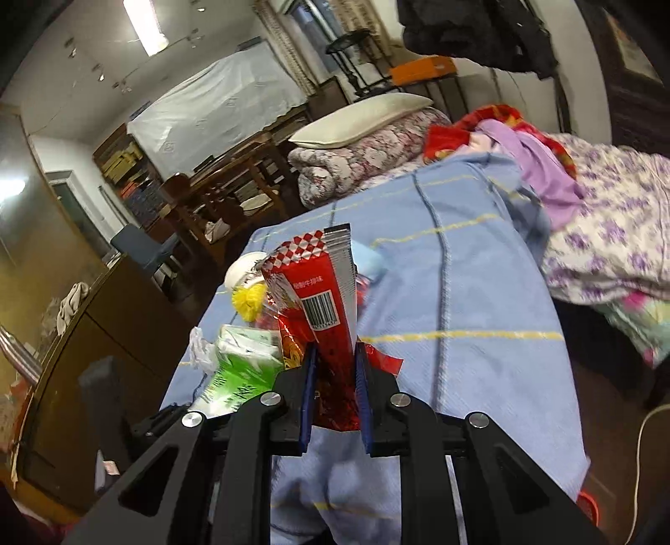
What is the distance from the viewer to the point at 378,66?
4.484 ft

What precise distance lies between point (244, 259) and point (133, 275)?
1030 millimetres

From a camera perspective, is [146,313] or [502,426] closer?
[502,426]

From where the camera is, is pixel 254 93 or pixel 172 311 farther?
pixel 254 93

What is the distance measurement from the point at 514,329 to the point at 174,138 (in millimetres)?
3315

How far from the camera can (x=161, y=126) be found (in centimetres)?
202.0

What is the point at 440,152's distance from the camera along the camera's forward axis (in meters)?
0.739

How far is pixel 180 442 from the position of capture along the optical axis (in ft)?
0.171

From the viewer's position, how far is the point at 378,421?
0.069m

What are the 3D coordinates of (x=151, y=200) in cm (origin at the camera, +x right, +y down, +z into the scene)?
(-226.1, -104.2, 242.9)

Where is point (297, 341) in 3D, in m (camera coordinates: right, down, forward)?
(-0.018, 0.026, 0.117)

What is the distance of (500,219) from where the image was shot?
24.6 centimetres

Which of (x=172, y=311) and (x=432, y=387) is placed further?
(x=172, y=311)

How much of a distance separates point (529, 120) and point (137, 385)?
6.713ft

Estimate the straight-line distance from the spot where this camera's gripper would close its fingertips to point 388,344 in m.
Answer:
0.099

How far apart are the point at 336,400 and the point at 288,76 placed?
3538 mm

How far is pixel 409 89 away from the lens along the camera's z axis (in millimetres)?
1295

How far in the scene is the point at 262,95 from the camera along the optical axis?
7.835 feet

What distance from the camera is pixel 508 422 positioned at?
0.125 metres

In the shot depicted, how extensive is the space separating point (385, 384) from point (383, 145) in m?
1.109

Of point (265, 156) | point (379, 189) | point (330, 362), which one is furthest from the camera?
point (265, 156)

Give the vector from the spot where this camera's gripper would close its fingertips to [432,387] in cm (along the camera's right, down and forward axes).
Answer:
(7.0, 3.8, 4.2)

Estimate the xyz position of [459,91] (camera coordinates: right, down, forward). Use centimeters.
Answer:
(74.4, -117.6, 109.7)

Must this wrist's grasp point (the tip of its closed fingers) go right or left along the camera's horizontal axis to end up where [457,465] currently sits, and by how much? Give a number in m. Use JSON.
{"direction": "right", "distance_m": 0.036}

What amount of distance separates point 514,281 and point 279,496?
27.2cm

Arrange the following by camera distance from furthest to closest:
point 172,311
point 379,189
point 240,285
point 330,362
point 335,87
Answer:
1. point 335,87
2. point 172,311
3. point 379,189
4. point 240,285
5. point 330,362

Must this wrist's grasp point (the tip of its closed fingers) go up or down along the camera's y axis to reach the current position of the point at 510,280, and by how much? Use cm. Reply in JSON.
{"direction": "up", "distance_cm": 4.1}
